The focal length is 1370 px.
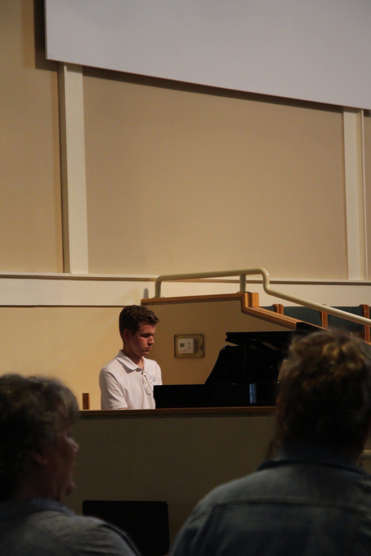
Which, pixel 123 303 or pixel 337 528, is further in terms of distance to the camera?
pixel 123 303

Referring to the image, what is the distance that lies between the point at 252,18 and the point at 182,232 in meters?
2.11

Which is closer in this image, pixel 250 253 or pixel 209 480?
pixel 209 480

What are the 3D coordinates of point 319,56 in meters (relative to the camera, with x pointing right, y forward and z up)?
(1.27, 12.96, 2.09)

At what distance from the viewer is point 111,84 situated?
11.2 metres

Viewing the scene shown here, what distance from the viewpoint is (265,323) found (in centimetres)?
971

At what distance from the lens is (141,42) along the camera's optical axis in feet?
36.9

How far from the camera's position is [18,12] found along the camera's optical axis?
34.4ft

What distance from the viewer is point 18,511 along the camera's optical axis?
2.29 m

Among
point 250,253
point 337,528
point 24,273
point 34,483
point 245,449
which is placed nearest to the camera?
point 337,528

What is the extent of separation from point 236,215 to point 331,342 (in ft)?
33.3

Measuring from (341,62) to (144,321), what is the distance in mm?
5843

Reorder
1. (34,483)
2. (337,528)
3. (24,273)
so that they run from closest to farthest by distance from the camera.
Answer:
1. (337,528)
2. (34,483)
3. (24,273)

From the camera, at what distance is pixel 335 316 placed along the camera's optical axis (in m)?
12.2

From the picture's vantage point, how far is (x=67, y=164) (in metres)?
10.7

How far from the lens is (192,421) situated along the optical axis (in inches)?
186

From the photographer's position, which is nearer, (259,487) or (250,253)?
(259,487)

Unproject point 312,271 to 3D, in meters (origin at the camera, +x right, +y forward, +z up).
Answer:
(1.19, 12.88, 0.06)

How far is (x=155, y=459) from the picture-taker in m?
4.74

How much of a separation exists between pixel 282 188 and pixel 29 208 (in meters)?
3.08

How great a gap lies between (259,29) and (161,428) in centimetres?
811

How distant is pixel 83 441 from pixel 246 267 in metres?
7.45

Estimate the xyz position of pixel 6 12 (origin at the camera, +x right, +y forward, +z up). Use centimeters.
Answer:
(-136, 1040, 201)
